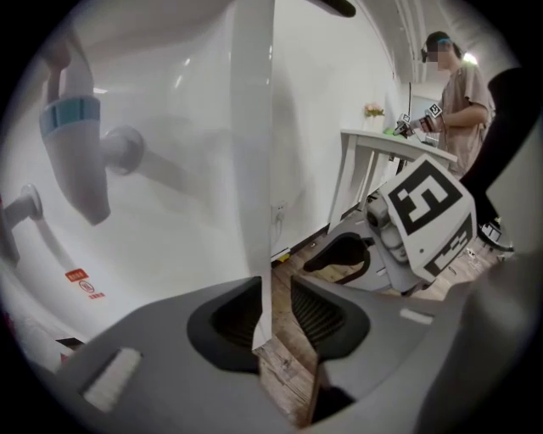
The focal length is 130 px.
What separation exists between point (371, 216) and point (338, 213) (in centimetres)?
83.2

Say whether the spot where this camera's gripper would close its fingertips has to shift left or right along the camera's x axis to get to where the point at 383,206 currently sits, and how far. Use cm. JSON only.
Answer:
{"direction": "right", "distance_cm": 9.1}

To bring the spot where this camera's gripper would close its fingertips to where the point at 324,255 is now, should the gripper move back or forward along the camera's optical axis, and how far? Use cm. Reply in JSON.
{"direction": "forward", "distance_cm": 5.2}

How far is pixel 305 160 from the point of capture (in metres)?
0.51

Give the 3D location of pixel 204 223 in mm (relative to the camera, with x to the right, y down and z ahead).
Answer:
(-55, 6, 93)

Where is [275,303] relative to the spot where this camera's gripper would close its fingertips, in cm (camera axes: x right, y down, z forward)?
(0.0, 36.5, 41.8)

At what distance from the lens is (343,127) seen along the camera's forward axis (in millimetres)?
583

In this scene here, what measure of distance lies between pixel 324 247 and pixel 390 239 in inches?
3.31

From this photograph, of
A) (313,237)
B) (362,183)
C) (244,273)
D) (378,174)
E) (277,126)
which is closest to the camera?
(244,273)

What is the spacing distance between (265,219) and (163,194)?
0.247 feet

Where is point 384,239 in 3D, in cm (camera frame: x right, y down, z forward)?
(10.1, 2.2, 9.3)

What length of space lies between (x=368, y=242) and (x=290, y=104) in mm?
471

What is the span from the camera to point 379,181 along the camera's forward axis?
1.85 m

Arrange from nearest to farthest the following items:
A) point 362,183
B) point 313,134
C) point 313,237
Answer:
point 313,134, point 313,237, point 362,183

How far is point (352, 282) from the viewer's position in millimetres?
105

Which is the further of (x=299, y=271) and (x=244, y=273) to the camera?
(x=299, y=271)

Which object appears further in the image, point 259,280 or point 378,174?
point 378,174

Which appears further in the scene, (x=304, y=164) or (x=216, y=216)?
(x=304, y=164)

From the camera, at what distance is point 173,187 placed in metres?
0.07

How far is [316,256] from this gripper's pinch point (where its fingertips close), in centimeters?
7.5

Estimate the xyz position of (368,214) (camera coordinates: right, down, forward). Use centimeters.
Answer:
(9.4, -0.1, 10.9)

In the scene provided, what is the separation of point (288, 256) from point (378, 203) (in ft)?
2.26

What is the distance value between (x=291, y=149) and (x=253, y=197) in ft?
1.43

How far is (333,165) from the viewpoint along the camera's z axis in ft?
2.20

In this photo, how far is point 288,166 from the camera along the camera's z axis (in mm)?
467

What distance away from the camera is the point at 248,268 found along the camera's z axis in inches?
4.51

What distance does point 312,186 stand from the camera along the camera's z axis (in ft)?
2.04
